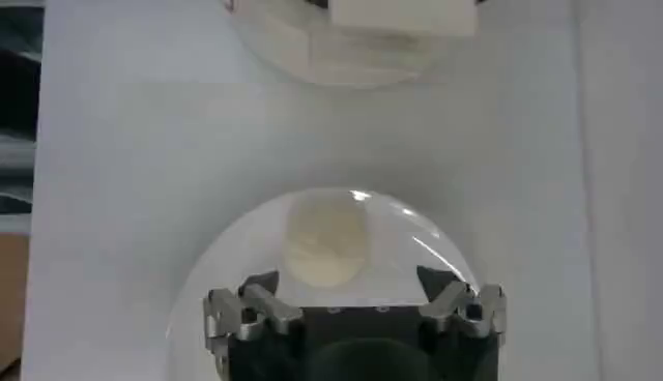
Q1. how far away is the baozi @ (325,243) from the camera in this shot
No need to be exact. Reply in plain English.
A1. The photo places the baozi @ (325,243) at a depth of 0.34 m.

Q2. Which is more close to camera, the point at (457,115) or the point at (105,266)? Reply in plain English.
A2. Between the point at (457,115) and the point at (105,266), the one closer to the camera is the point at (105,266).

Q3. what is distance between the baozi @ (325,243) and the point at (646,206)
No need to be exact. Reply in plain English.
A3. A string stretched from the baozi @ (325,243) to the point at (646,206) would measure 0.32 m.

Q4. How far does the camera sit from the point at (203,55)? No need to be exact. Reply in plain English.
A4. The point at (203,55) sits 0.36 m from the camera.

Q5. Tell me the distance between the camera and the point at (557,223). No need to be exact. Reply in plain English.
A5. The distance between the lens and the point at (557,223) is 0.38 m.

